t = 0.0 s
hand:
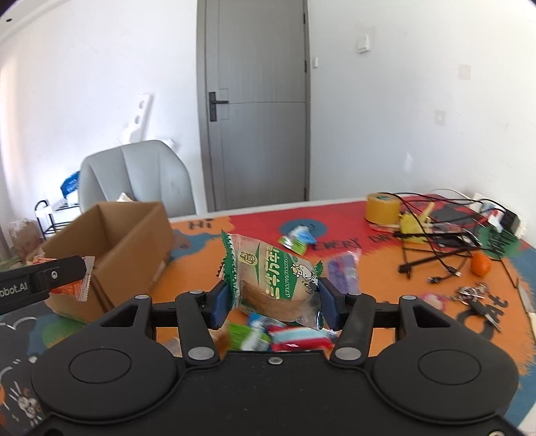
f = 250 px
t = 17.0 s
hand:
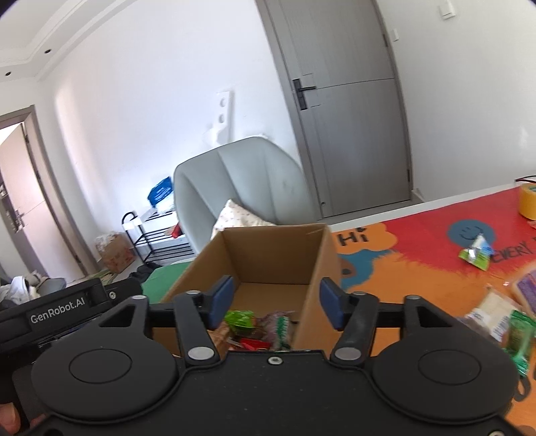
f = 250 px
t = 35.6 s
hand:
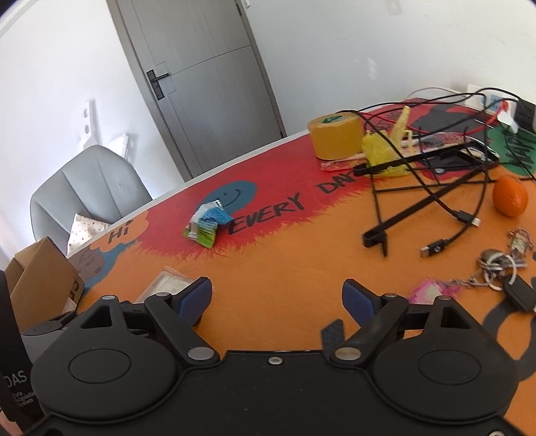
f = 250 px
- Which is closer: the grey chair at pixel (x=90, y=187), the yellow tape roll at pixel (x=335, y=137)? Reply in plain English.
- The yellow tape roll sits closer.
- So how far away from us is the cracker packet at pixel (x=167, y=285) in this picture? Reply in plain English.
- 23.3 cm or so.
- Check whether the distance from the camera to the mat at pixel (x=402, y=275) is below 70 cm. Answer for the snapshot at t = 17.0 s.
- yep
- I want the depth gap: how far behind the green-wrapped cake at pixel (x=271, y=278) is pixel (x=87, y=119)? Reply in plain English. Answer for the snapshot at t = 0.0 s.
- It's 126.8 cm deeper.
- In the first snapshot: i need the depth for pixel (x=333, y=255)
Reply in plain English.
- Pixel (x=333, y=255) sits about 39.4 cm away.
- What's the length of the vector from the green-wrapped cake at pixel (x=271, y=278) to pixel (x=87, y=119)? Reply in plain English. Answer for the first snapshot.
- It's about 207.3 cm.
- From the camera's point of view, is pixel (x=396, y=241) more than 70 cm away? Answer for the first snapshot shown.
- nope
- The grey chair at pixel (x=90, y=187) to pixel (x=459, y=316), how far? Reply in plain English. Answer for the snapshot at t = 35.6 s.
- Estimated: 97.2 cm.
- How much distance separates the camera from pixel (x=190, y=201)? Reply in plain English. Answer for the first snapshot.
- It's 91.9 cm away.
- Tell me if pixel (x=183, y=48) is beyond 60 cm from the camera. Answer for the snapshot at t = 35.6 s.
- yep
